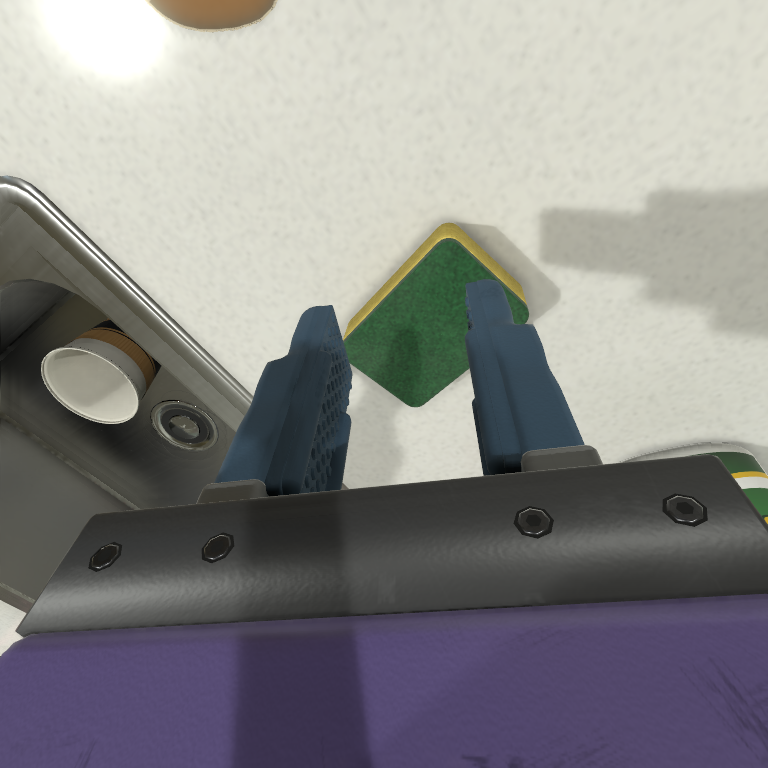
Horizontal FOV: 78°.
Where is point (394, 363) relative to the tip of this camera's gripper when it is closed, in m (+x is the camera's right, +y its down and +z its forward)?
(-0.001, 0.005, 0.124)

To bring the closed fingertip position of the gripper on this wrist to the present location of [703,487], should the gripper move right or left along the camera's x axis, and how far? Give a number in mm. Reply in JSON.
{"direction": "right", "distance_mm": 33}

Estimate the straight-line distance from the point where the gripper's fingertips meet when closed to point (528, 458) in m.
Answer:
0.08

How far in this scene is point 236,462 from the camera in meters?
0.09

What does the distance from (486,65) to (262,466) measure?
211 millimetres

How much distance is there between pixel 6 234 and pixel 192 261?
0.374 ft

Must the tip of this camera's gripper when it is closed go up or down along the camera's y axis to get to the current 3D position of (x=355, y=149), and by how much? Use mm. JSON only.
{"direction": "up", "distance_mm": 102}

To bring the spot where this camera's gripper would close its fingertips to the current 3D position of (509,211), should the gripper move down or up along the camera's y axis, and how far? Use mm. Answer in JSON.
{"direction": "up", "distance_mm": 74}

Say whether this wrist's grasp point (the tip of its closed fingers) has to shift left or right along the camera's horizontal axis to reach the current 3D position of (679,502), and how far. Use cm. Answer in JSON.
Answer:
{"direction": "right", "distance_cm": 2.9}

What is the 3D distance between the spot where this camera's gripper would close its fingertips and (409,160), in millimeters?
129

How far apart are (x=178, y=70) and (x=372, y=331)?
0.16 m

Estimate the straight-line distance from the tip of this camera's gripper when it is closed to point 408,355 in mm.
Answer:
120

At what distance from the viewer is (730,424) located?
0.32 m

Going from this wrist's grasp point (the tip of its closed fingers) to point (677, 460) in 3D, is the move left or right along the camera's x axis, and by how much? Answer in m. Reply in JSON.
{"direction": "right", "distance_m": 0.032}

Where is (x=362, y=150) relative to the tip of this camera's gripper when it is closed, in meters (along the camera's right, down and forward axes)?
(-0.018, -0.101, 0.085)

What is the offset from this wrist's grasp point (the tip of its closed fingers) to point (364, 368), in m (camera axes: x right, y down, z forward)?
(-0.019, 0.008, 0.128)

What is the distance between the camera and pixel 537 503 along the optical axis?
62 mm

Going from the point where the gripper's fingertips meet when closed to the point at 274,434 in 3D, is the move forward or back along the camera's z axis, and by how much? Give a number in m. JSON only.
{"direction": "back", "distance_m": 0.054}

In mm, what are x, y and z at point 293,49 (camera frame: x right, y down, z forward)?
(-41, -153, 215)

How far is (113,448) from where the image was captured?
664mm
